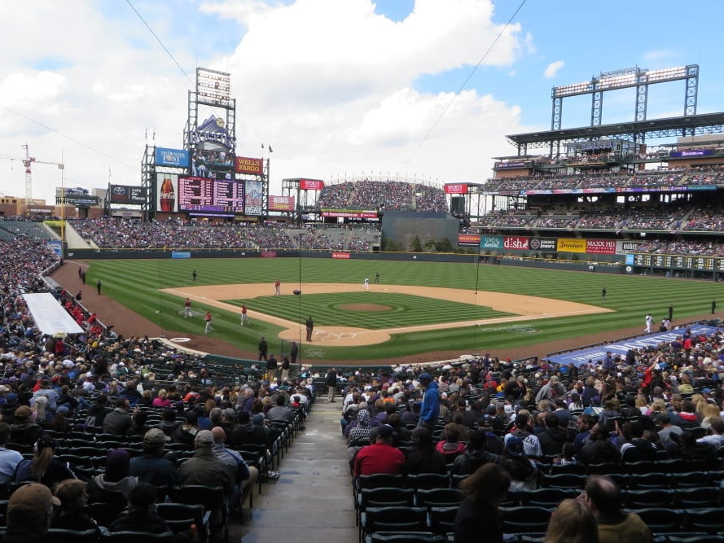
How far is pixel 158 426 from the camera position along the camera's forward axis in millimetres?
7809

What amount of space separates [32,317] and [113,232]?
2317 inches

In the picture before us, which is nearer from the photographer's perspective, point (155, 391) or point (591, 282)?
point (155, 391)

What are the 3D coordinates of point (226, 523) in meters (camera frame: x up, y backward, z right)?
(-2.80, -5.91, -1.50)

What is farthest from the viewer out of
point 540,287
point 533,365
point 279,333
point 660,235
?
point 660,235

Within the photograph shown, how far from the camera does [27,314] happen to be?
2415cm

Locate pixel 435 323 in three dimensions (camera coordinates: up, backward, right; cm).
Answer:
(-301, -3063, 421)

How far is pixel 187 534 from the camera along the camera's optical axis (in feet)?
14.8

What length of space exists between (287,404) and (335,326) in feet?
55.6

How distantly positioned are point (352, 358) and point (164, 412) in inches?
649

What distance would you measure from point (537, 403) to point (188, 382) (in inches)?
364

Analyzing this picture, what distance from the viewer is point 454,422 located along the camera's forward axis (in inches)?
298

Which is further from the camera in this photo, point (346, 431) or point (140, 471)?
point (346, 431)

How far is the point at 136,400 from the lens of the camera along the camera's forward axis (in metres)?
10.7

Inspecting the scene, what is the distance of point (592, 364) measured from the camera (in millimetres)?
21459

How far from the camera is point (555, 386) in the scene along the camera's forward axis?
1260cm

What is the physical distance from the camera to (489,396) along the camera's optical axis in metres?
12.6

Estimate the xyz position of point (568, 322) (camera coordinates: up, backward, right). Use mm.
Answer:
(-3121, -32342, 12553)

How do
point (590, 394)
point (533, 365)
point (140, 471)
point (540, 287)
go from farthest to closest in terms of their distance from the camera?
1. point (540, 287)
2. point (533, 365)
3. point (590, 394)
4. point (140, 471)

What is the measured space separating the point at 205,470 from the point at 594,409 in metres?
7.56

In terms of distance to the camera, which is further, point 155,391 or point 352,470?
point 155,391

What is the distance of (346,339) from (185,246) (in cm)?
5752

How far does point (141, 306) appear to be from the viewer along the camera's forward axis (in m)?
34.1
